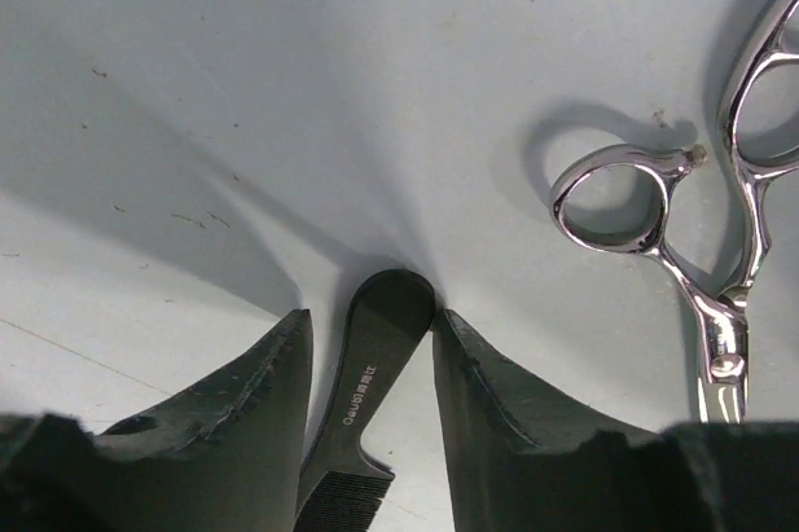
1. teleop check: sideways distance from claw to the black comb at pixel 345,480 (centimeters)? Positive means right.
-1.0
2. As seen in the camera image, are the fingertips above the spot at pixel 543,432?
yes
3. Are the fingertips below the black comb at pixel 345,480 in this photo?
no
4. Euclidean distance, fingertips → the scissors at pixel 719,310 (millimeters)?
86
